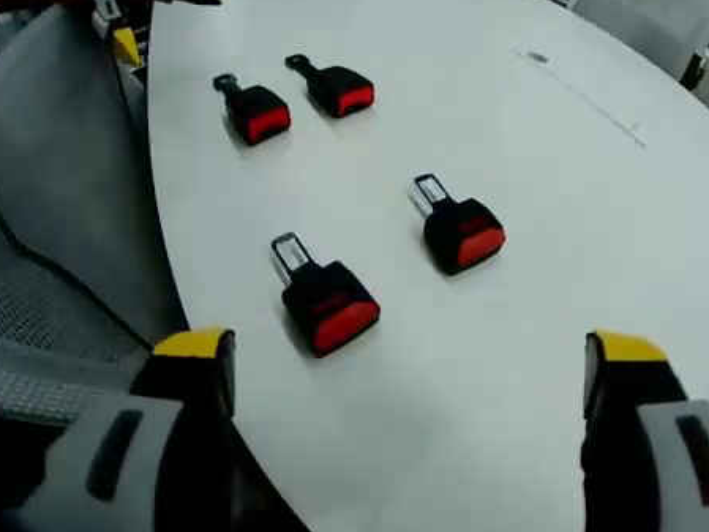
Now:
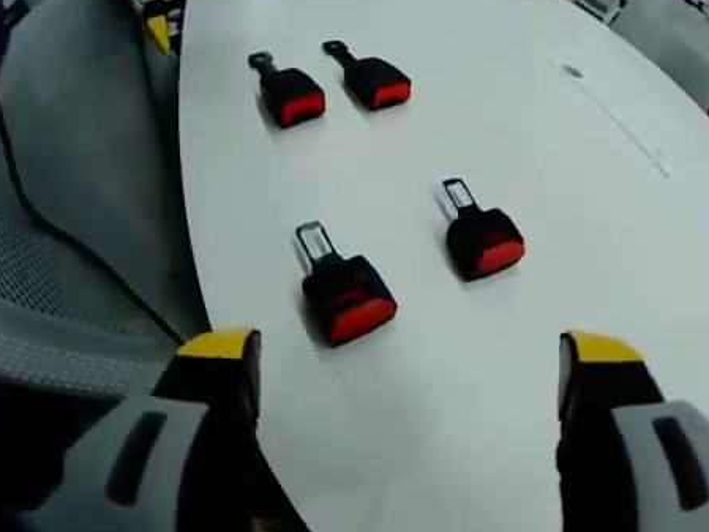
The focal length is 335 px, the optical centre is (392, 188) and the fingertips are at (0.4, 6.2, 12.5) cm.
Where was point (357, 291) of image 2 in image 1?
[338, 297]
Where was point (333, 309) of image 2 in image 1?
[315, 318]
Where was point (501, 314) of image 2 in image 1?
[488, 305]
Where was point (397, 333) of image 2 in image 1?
[383, 335]
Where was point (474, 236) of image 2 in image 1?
[451, 228]
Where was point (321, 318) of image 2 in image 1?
[304, 328]
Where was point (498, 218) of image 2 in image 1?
[473, 208]
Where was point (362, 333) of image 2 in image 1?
[348, 340]
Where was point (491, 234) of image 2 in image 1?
[469, 225]
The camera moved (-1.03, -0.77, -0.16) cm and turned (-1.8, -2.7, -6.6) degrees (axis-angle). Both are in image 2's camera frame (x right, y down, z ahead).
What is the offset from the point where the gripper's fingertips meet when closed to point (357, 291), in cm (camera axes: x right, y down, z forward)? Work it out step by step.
Match in image 1: (338, 297)
Lens distortion: too large to triangulate
Estimated depth ≈ 19.3 cm
Right of the camera ≈ -2.1 cm
Down from the camera ≈ 6.1 cm
Offset = (right, down, depth) - fingertips = (-2.1, 6.1, 19.3) - (0.4, 6.2, 12.5) = (-2.5, -0.1, 6.8) cm
If I closed now, would that point be between the fingertips? no
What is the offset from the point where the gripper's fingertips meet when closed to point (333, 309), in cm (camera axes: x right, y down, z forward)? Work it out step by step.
Match in image 1: (315, 318)
Lens distortion: too large to triangulate
Estimated depth ≈ 18.4 cm
Right of the camera ≈ -3.4 cm
Down from the camera ≈ 7.1 cm
Offset = (right, down, depth) - fingertips = (-3.4, 7.1, 18.4) - (0.4, 6.2, 12.5) = (-3.8, 0.9, 5.9) cm
If I closed now, would that point be between the fingertips? no
